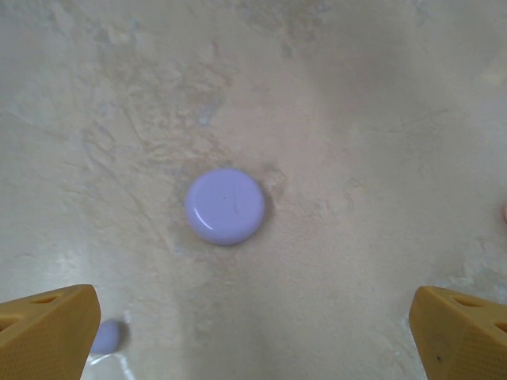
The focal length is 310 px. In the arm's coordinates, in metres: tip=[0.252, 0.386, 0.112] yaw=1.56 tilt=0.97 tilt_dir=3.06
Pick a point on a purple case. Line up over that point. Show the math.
Purple case: pixel (226, 205)
Where the gripper would land: (242, 332)
Error right in the image ~ -0.012 m
Error up in the image ~ 0.068 m
Image right, in the arm's axes = (cos(yaw), sin(yaw)) = (cos(1.56), sin(1.56)) = (0.011, 1.000)
Image up, in the arm's axes = (-sin(yaw), cos(yaw)) = (-1.000, 0.011)
Move = error right * image right + error up * image up = -0.012 * (0.011, 1.000) + 0.068 * (-1.000, 0.011) = (-0.068, -0.011) m
Goal = tip + move = (0.252, 0.386) + (-0.068, -0.011) = (0.184, 0.375) m
Distance to move = sqrt((-0.068)**2 + (-0.011)**2) = 0.069 m
Lined up already (within 0.02 m)? 0.069 >= 0.02, so no
